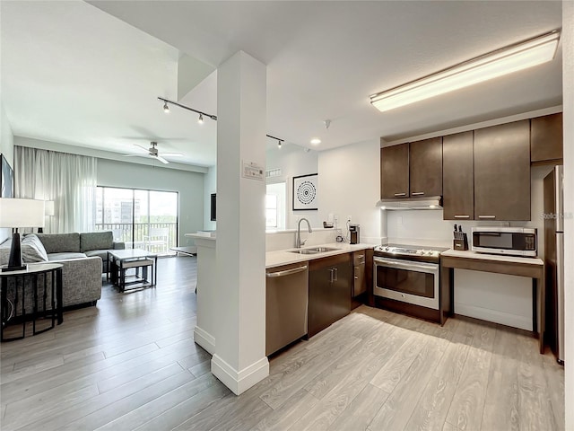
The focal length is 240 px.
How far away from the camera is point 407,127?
339 cm

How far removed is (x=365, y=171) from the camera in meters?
3.93

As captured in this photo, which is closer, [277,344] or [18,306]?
[277,344]

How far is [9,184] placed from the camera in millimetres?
4191

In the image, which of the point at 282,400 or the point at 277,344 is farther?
the point at 277,344

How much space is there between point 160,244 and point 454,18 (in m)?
8.10

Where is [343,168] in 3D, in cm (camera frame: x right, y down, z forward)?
(97, -82, 422)

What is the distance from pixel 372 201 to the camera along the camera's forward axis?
3846 mm

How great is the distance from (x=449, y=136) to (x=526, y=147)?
30.3 inches

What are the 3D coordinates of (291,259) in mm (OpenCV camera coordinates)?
(49, 435, 2426)

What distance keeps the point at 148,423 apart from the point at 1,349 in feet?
6.57

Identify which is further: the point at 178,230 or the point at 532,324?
the point at 178,230

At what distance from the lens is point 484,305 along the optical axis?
3.08 meters

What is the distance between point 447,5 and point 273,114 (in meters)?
1.92

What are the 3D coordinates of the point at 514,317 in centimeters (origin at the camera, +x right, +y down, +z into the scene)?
(270, 121, 288)

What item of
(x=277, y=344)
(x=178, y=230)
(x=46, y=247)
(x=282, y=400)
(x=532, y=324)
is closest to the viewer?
(x=282, y=400)

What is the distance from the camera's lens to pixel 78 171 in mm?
5941

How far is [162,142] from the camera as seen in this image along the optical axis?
5.51 m

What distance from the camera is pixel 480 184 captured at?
2.95m

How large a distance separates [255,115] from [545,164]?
3219 millimetres

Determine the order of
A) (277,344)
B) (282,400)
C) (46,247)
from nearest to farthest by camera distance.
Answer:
(282,400) → (277,344) → (46,247)

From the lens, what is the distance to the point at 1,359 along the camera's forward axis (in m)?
2.13

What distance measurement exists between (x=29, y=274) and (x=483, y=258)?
497 cm
